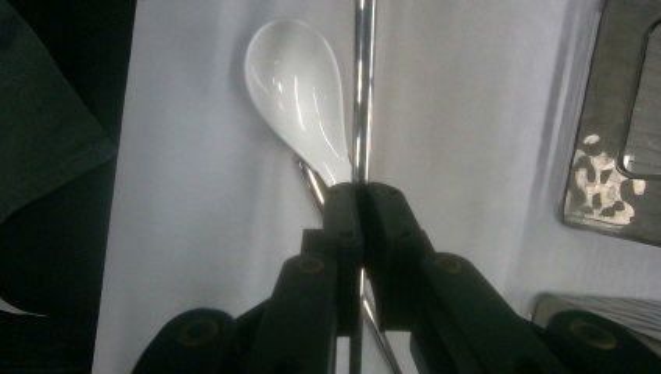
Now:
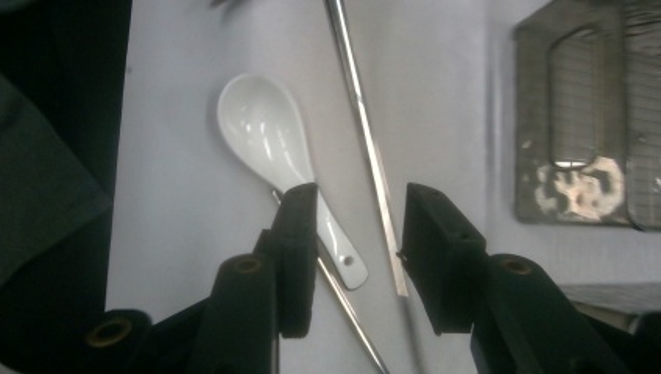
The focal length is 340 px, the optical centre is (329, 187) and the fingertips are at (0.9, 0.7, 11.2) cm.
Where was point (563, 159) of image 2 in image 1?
[634, 162]
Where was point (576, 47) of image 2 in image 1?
out of view
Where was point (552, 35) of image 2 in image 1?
[657, 11]
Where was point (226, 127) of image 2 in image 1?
[253, 82]
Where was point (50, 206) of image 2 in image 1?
[48, 148]
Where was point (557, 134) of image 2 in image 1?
[633, 133]
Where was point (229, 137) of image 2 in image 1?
[256, 96]
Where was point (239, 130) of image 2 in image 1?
[268, 87]
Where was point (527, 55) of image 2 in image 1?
[614, 32]
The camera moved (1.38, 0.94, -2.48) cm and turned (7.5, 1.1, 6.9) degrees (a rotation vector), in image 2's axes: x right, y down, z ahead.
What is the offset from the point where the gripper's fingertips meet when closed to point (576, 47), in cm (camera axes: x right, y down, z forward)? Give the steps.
In image 1: out of view, so can't triangulate
Depth by eye ≈ 20.2 cm
Right of the camera = (x − centre x) × depth / focal length = (576 − 329) × 20.2 / 340 = 14.7 cm
Down from the camera = (y − centre y) × depth / focal length = (47 − 187) × 20.2 / 340 = -8.3 cm
From the fingertips = (right, down, depth) − fingertips = (14.7, -8.3, 20.2) − (0.9, 0.7, 11.2) = (13.8, -9.0, 9.0) cm
Would closing now pinch that exact spot? no
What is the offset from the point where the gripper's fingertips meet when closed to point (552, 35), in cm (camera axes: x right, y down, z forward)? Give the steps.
In image 1: (657, 11)
Lens distortion: small
Without the rotation = (657, 11) rotated by (-7.5, -1.1, -6.9) degrees = (606, 33)
Disparity in x = 606 − 552 = 54 px
Pixels from centre = 606 − 329 = 277 px
Depth = (focal length × move right − pixels from centre × move ahead) / disparity = (340 × 1.38 − 277 × (-2.48)) / 54 = (469.2 − (-686.96)) / 54 = 1156.16 / 54 = 21.4 cm
Right of the camera = (x − centre x) × depth / focal length = (552 − 329) × 21.4 / 340 = 14.0 cm
Down from the camera = (y − centre y) × depth / focal length = (35 − 187) × 21.4 / 340 = -9.6 cm
From the fingertips = (right, down, depth) − fingertips = (14.0, -9.6, 21.4) − (0.9, 0.7, 11.2) = (13.1, -10.3, 10.2) cm
Would closing now pinch that exact spot? no
